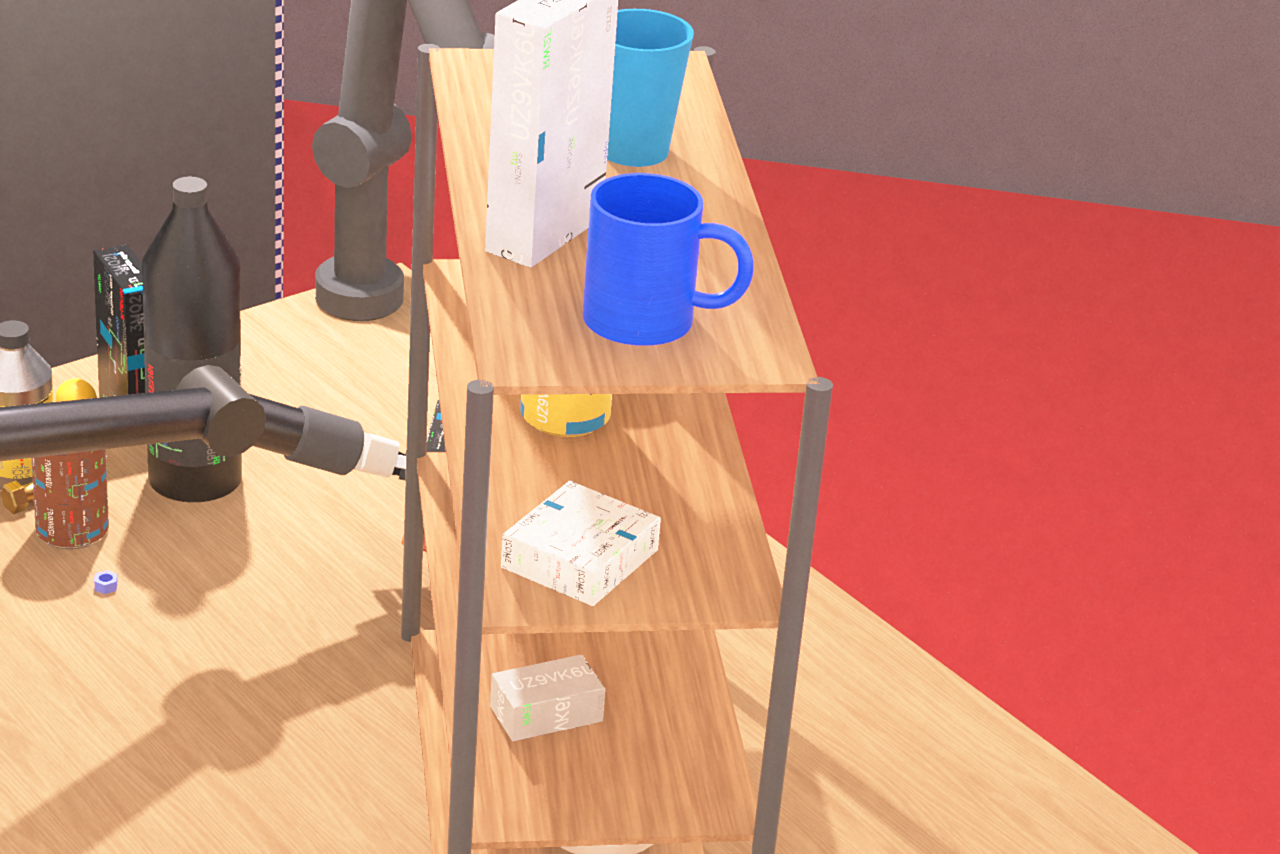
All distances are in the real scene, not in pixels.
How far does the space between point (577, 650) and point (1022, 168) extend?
309.9 cm

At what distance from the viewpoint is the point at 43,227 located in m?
3.056

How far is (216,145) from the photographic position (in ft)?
10.346

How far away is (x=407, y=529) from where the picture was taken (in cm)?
239.8

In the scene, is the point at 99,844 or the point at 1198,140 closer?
the point at 99,844

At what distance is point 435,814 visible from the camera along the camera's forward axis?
2.257 metres

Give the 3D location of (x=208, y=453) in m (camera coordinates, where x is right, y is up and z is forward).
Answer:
(-0.399, -0.025, 2.595)

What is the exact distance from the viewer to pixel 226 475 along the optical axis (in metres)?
2.621

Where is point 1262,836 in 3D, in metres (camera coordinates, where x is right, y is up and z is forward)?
(0.802, -0.527, 3.611)

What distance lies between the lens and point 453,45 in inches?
105.96

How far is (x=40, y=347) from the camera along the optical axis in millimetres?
3129

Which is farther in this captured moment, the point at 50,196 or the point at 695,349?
the point at 50,196

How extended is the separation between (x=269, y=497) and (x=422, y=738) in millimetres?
392

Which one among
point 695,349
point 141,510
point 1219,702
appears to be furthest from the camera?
point 1219,702

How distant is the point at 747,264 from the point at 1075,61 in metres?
3.291

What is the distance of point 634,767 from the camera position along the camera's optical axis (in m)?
2.031

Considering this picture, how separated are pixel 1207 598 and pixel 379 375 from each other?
5.453ft
